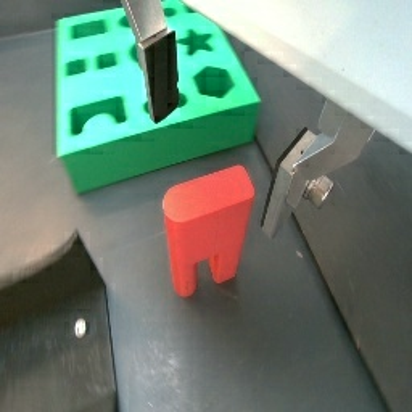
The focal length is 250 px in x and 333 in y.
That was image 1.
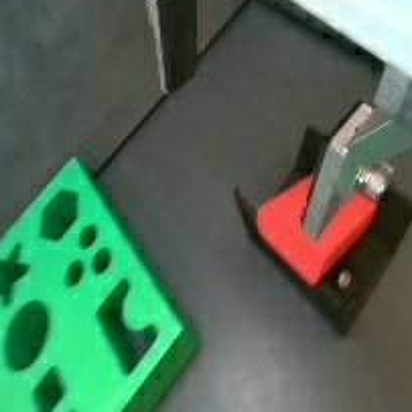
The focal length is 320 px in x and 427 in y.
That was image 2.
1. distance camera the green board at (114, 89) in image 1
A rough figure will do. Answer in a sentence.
The green board at (114, 89) in image 1 lies at roughly 304 mm from the camera.
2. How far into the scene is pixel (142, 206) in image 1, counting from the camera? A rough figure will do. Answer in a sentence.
The range from the camera to pixel (142, 206) in image 1 is 289 mm.
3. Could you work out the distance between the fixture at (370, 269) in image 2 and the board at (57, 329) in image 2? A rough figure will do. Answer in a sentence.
The Euclidean distance from the fixture at (370, 269) in image 2 to the board at (57, 329) in image 2 measures 302 mm.
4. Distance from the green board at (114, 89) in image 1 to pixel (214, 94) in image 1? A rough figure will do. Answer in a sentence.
The segment joining pixel (214, 94) in image 1 and the green board at (114, 89) in image 1 has a length of 133 mm.
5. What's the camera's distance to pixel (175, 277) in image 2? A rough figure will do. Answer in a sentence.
In camera coordinates, pixel (175, 277) in image 2 has a depth of 354 mm.
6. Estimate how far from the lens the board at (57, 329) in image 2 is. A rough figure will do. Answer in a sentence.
The distance from the camera to the board at (57, 329) in image 2 is 316 mm.
